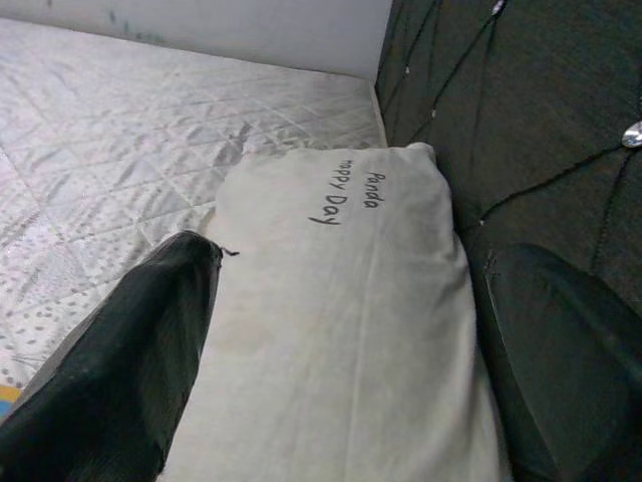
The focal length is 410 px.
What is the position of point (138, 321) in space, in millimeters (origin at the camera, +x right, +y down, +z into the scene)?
(-28, 13, 62)

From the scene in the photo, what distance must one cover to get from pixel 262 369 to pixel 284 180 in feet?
0.909

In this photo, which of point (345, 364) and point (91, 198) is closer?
point (345, 364)

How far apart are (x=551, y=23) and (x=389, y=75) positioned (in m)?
0.761

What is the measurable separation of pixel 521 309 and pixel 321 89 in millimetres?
1200

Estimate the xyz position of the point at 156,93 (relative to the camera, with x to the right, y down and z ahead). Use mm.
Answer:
(-421, -366, 1023)

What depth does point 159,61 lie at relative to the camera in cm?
119.7

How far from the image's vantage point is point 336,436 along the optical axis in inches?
10.39

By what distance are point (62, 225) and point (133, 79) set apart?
61.4 centimetres

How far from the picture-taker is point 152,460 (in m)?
0.067

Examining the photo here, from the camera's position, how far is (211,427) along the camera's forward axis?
10.98 inches

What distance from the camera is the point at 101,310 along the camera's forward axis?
0.211ft

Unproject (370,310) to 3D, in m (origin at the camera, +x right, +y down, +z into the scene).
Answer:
(0.040, 0.060, 0.339)

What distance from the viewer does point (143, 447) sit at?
6.3 cm

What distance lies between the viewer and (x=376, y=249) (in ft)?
1.304

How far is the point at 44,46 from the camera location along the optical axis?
1.163 metres

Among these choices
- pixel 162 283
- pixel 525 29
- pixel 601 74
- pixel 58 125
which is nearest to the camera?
pixel 162 283

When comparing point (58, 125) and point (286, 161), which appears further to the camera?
point (58, 125)

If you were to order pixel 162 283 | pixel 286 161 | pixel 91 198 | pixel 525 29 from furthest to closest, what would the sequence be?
pixel 91 198 → pixel 286 161 → pixel 525 29 → pixel 162 283

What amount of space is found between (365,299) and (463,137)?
0.293 meters

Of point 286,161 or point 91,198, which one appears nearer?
point 286,161

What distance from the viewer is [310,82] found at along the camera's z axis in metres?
1.228
